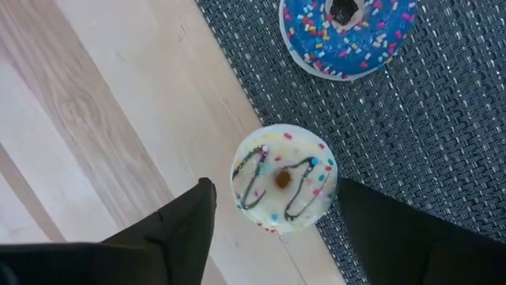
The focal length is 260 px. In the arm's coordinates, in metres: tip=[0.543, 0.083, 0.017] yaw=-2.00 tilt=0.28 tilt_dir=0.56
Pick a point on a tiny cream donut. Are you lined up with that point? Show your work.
Tiny cream donut: at (283, 178)
Going straight down, the gripper lands at: (280, 185)
Offset right in the picture ≈ 0.001 m
Offset up in the picture ≈ 0.004 m
Picture right, in the arm's axes = (cos(yaw), sin(yaw)) = (cos(-2.00), sin(-2.00)) = (-0.416, -0.909)
Picture up, in the arm's axes = (-sin(yaw), cos(yaw)) = (0.909, -0.416)
Move = offset right × picture right + offset up × picture up = 0.001 × (-0.416, -0.909) + 0.004 × (0.909, -0.416) = (0.003, -0.003) m
New position = tip + move = (0.543, 0.083) + (0.003, -0.003) = (0.546, 0.080) m
Distance to move = √(0.003² + (-0.003)²) = 0.004 m
Lined up (within 0.02 m)? 0.004 < 0.02, so yes
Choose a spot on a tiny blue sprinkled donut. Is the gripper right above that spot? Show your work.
Tiny blue sprinkled donut: at (348, 32)
Going straight down, the gripper lands at: (280, 185)
Offset right in the picture ≈ 0.024 m
Offset up in the picture ≈ 0.061 m
Picture right, in the arm's axes = (cos(yaw), sin(yaw)) = (cos(-2.00), sin(-2.00)) = (-0.416, -0.909)
Picture up, in the arm's axes = (-sin(yaw), cos(yaw)) = (0.909, -0.416)
Move = offset right × picture right + offset up × picture up = 0.024 × (-0.416, -0.909) + 0.061 × (0.909, -0.416) = (0.045, -0.047) m
New position = tip + move = (0.543, 0.083) + (0.045, -0.047) = (0.588, 0.036) m
Distance to move = √(0.045² + (-0.047)²) = 0.065 m
Lined up (within 0.02 m)? 0.065 ≥ 0.02, so no
